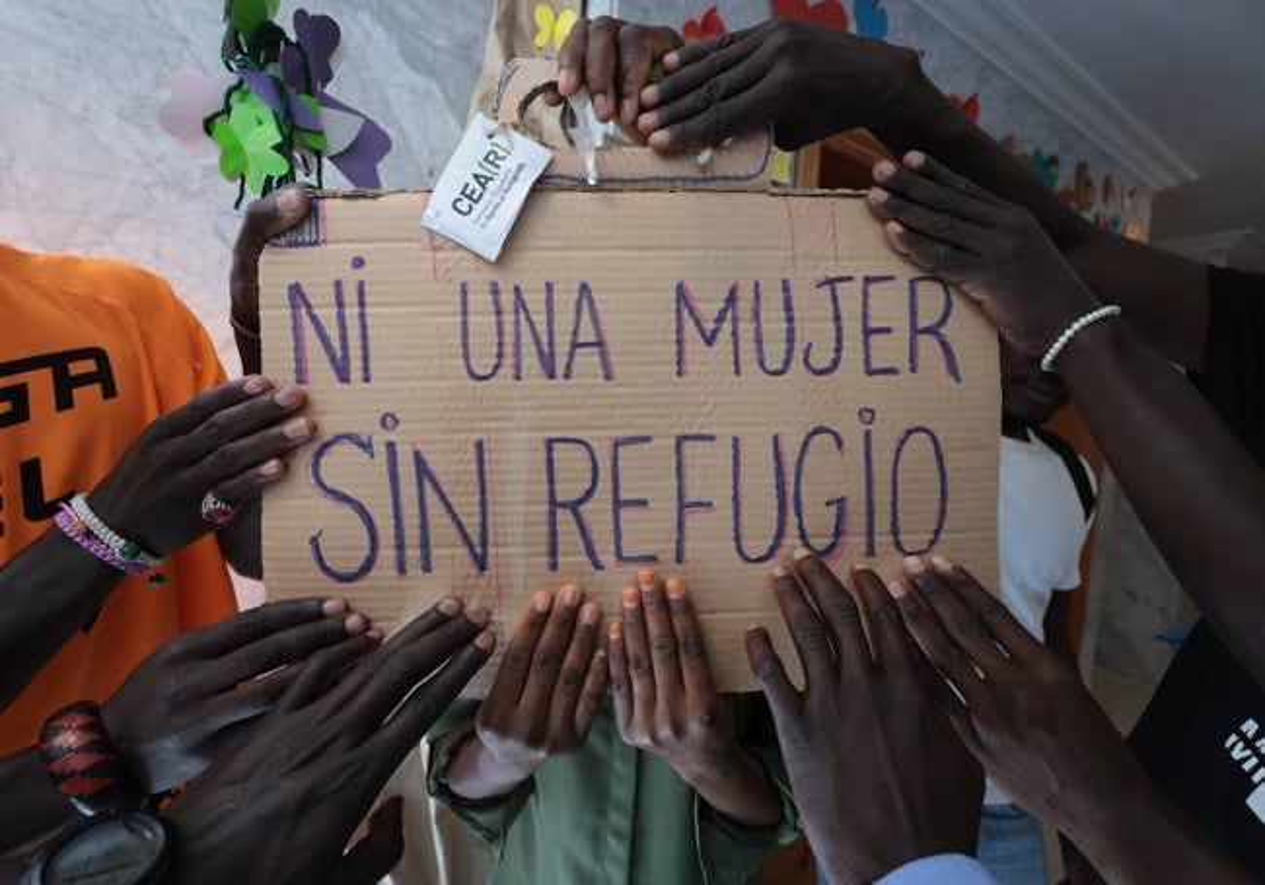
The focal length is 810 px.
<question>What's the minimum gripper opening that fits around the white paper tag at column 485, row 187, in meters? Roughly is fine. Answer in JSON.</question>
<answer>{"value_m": 0.05}</answer>
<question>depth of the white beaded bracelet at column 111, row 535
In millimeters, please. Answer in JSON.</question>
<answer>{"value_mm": 495}</answer>
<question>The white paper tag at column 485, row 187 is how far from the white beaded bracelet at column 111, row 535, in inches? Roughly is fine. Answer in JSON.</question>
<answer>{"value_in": 12}</answer>
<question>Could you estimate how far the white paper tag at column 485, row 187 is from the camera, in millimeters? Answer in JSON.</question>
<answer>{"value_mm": 468}</answer>
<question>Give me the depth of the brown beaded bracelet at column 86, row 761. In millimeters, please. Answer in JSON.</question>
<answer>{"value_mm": 462}</answer>
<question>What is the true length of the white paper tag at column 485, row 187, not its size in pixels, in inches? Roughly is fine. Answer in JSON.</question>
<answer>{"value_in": 3}</answer>
